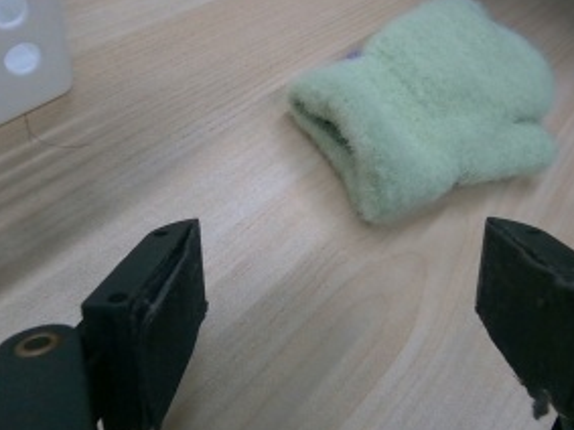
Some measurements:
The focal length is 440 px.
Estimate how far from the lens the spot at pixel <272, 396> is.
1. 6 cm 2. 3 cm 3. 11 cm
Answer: 3. 11 cm
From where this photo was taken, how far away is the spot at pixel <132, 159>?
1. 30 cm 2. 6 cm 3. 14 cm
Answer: 3. 14 cm
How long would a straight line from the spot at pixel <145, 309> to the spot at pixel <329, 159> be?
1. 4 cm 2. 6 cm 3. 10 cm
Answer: 3. 10 cm
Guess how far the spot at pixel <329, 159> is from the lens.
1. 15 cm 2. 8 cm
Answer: 1. 15 cm
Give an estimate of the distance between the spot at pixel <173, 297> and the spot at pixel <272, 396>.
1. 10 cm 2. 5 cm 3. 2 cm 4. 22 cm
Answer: 2. 5 cm
